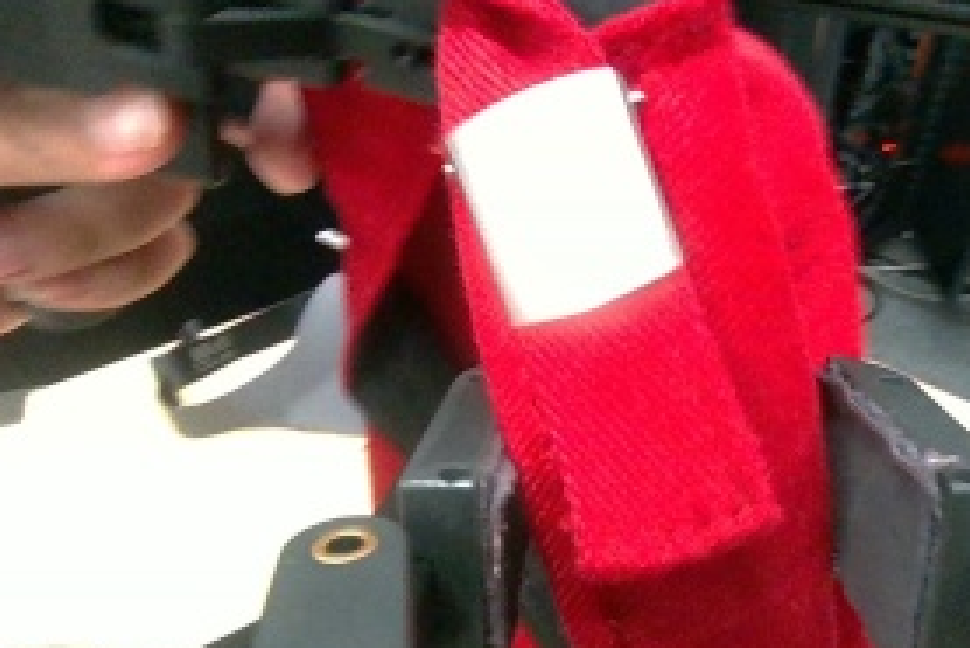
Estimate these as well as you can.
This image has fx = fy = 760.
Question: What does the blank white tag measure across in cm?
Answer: Approx. 2.3 cm.

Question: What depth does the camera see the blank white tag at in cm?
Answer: Approx. 9.7 cm.

